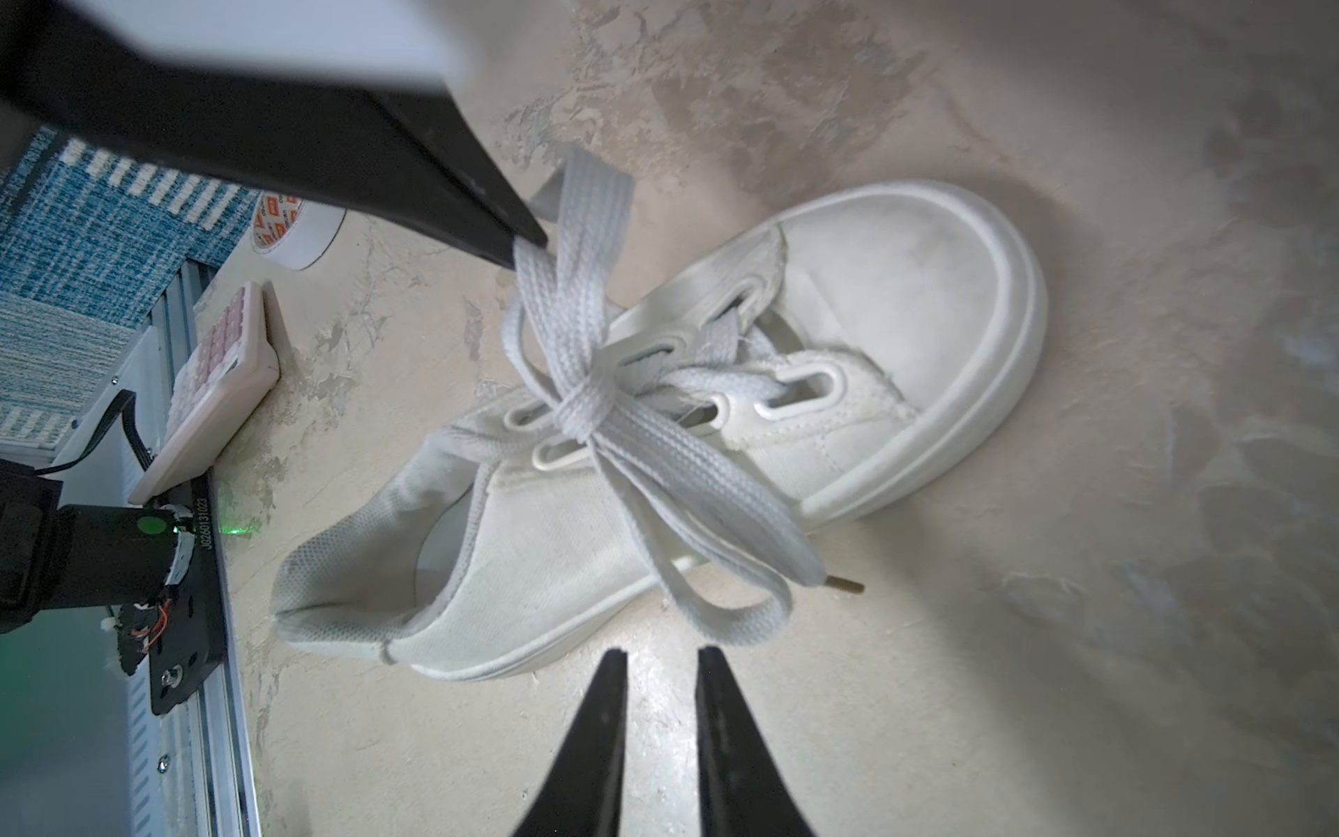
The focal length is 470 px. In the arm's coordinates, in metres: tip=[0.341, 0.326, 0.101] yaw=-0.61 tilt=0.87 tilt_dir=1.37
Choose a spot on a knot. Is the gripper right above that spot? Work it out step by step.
Knot: pixel (588, 402)
Going straight down, the gripper lands at: (761, 634)
Error right in the image ≈ -0.018 m
Error up in the image ≈ 0.058 m
Image right, in the arm's axes = (cos(yaw), sin(yaw)) = (cos(-0.61), sin(-0.61)) = (0.820, -0.573)
Image up, in the arm's axes = (-sin(yaw), cos(yaw)) = (0.573, 0.820)
Move = error right × image right + error up × image up = -0.018 × (0.820, -0.573) + 0.058 × (0.573, 0.820) = (0.018, 0.058) m
Target = tip + move = (0.341, 0.326) + (0.018, 0.058) = (0.359, 0.384) m
Distance to move = √(0.018² + 0.058²) = 0.061 m
Lined up (within 0.02 m)? 0.061 ≥ 0.02, so no
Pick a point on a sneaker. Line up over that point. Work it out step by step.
Sneaker: pixel (806, 376)
Going straight down, the gripper lands at: (761, 634)
Error right in the image ≈ 0.030 m
Error up in the image ≈ 0.066 m
Image right, in the arm's axes = (cos(yaw), sin(yaw)) = (cos(-0.61), sin(-0.61)) = (0.820, -0.573)
Image up, in the arm's axes = (-sin(yaw), cos(yaw)) = (0.573, 0.820)
Move = error right × image right + error up × image up = 0.030 × (0.820, -0.573) + 0.066 × (0.573, 0.820) = (0.062, 0.037) m
Target = tip + move = (0.341, 0.326) + (0.062, 0.037) = (0.403, 0.363) m
Distance to move = √(0.062² + 0.037²) = 0.072 m
Lined up before the move (within 0.02 m)? 0.072 ≥ 0.02, so no
